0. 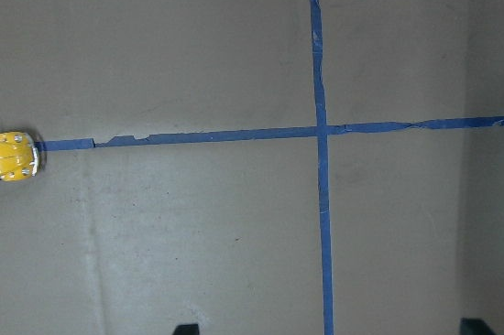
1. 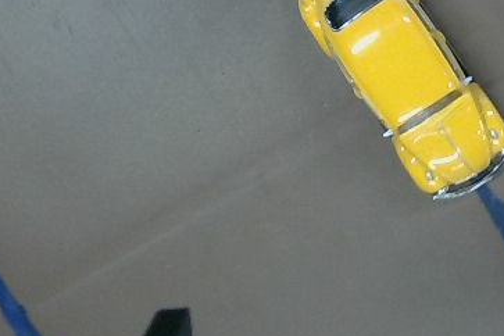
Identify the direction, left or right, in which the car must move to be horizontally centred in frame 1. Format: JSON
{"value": "left"}
